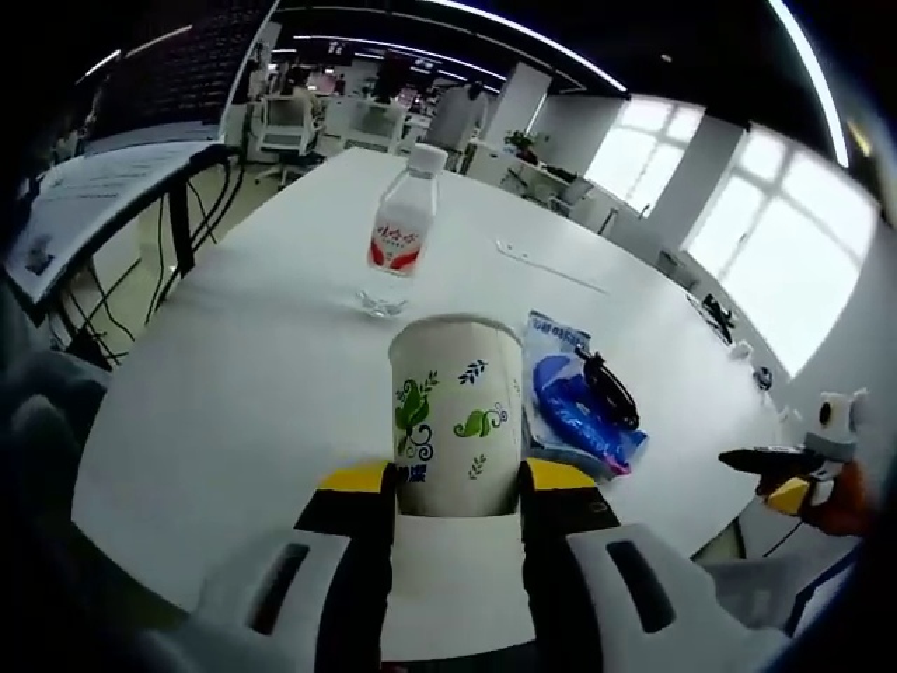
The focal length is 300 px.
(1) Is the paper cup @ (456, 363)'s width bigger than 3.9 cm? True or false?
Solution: True.
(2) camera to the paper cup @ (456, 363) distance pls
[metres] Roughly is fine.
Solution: Close to 0.11 m.
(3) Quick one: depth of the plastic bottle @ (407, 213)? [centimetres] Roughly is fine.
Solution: The camera is 23 cm from the plastic bottle @ (407, 213).
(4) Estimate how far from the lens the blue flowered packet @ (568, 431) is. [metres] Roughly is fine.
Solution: The camera is 0.26 m from the blue flowered packet @ (568, 431).
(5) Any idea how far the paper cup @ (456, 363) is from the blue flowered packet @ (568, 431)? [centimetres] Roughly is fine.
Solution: That's roughly 20 cm.
